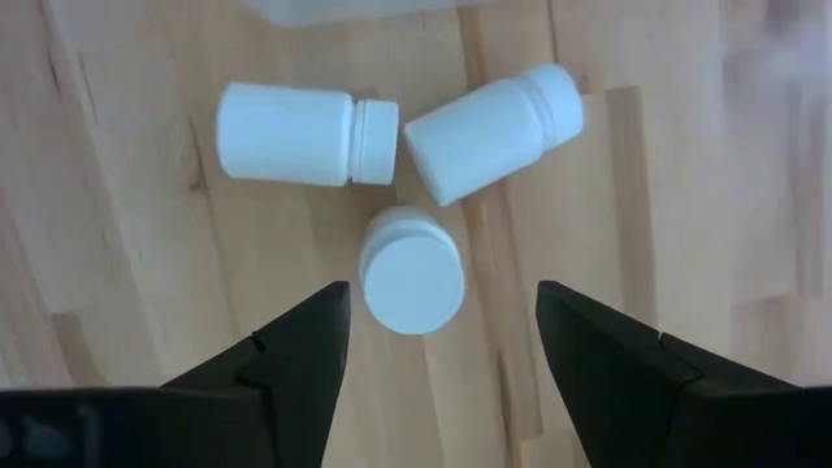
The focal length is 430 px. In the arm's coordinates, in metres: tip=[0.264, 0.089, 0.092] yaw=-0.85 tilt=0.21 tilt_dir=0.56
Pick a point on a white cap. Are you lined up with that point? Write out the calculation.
White cap: pixel (411, 264)
Spot straight below the gripper: (440, 268)
Error right in the image ≈ -0.011 m
Error up in the image ≈ 0.001 m
Image right, in the arm's axes = (cos(yaw), sin(yaw)) = (cos(-0.85), sin(-0.85)) = (0.660, -0.751)
Image up, in the arm's axes = (-sin(yaw), cos(yaw)) = (0.751, 0.660)
Move = error right * image right + error up * image up = -0.011 * (0.660, -0.751) + 0.001 * (0.751, 0.660) = (-0.007, 0.009) m
Target = tip + move = (0.264, 0.089) + (-0.007, 0.009) = (0.257, 0.098) m
Length of the move = sqrt((-0.007)^2 + 0.009^2) = 0.011 m
Lined up (within 0.02 m)? 0.011 < 0.02, so yes
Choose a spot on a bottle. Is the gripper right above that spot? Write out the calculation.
Bottle: pixel (489, 131)
Spot straight below the gripper: (440, 268)
Error right in the image ≈ 0.022 m
Error up in the image ≈ 0.048 m
Image right, in the arm's axes = (cos(yaw), sin(yaw)) = (cos(-0.85), sin(-0.85)) = (0.660, -0.751)
Image up, in the arm's axes = (-sin(yaw), cos(yaw)) = (0.751, 0.660)
Move = error right * image right + error up * image up = 0.022 * (0.660, -0.751) + 0.048 * (0.751, 0.660) = (0.051, 0.015) m
Target = tip + move = (0.264, 0.089) + (0.051, 0.015) = (0.315, 0.104) m
Length of the move = sqrt(0.051^2 + 0.015^2) = 0.053 m
Lined up (within 0.02 m)? 0.053 >= 0.02, so no
